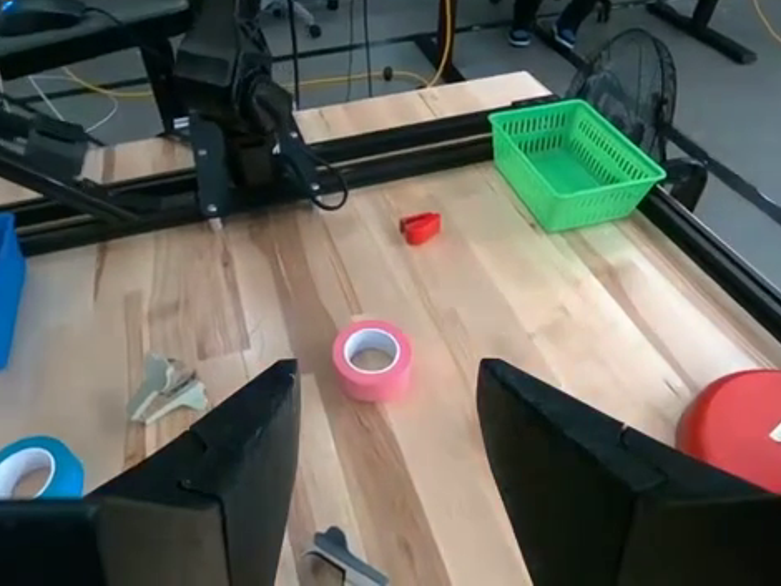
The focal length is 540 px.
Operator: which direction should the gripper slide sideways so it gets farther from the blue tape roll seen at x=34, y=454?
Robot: right
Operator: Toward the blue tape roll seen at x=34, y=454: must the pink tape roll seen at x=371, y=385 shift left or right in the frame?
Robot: left
